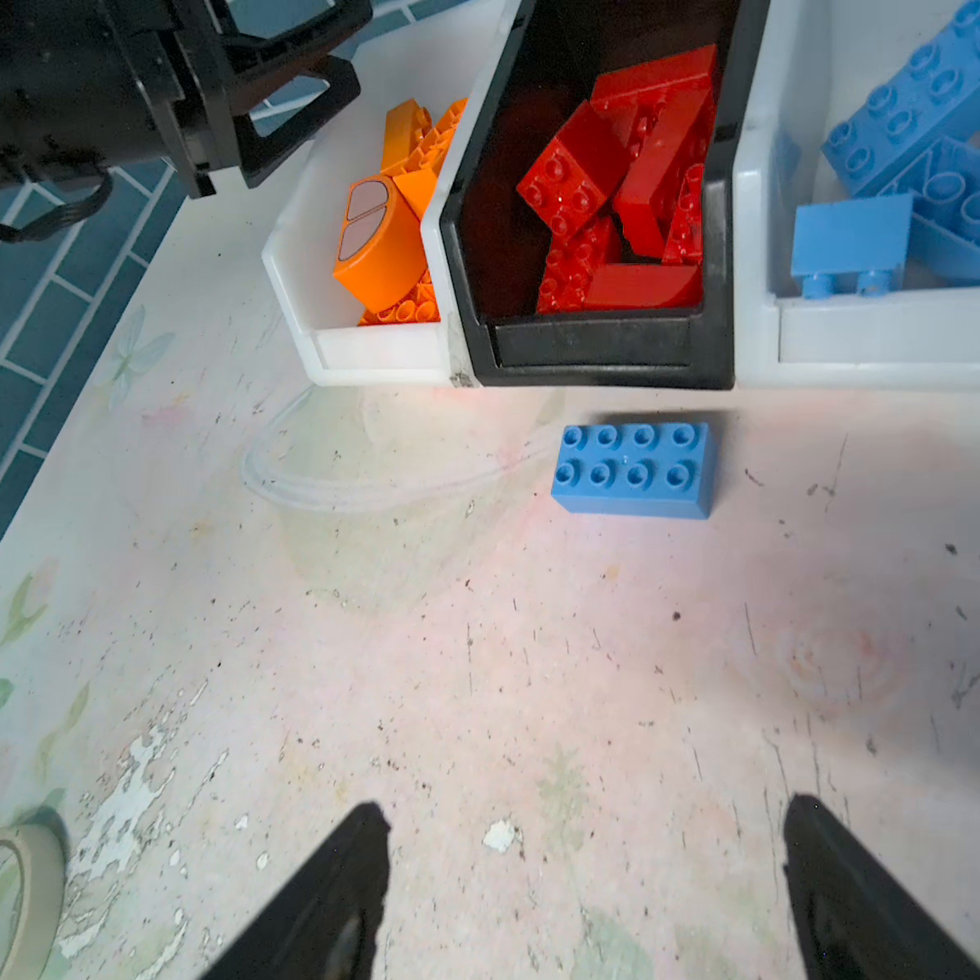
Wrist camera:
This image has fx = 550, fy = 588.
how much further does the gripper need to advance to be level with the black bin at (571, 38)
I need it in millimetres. 285
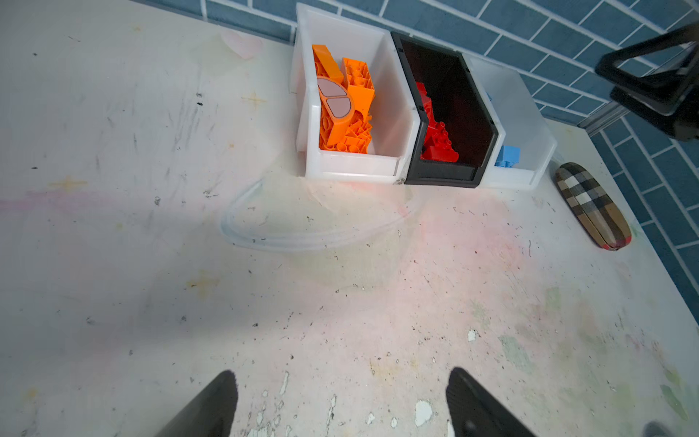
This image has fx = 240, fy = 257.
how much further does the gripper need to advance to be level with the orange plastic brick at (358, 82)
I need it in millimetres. 275
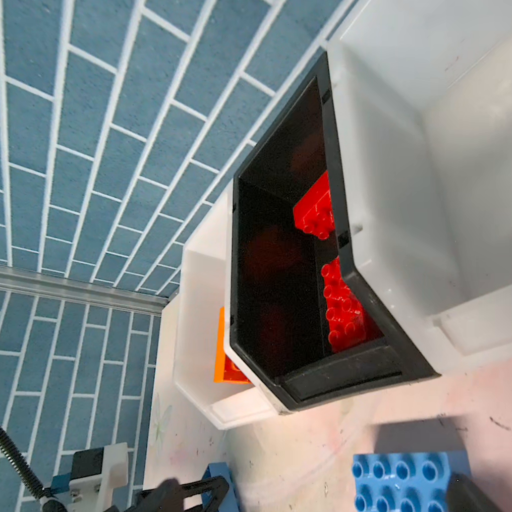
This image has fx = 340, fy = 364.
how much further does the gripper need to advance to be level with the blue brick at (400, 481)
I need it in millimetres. 58
